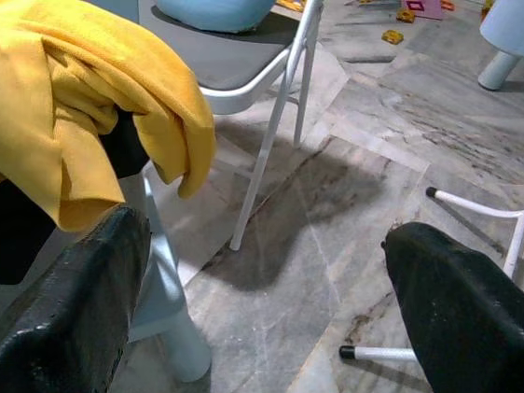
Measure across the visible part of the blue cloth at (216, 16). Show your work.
Actual size ≈ 20.4 cm
Edge pixels: (170, 16), (265, 16)
Size in pixels = 265 − 170 = 95 px
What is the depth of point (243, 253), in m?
0.95
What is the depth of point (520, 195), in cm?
111.1
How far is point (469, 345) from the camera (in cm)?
6.8
